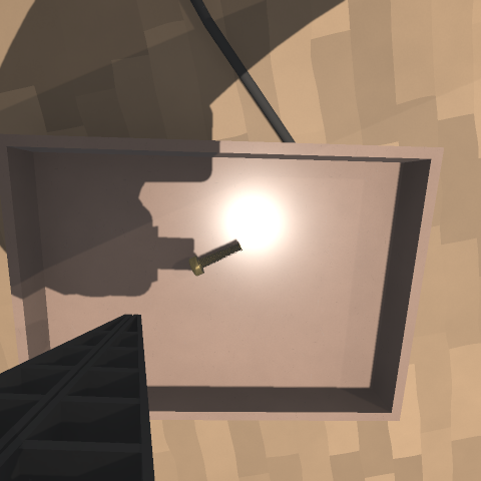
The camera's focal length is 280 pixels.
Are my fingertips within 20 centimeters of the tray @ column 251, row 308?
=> Yes.
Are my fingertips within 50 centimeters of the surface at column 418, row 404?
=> Yes.
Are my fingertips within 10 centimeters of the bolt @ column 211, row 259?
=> Yes.
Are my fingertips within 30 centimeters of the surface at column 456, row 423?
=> Yes.
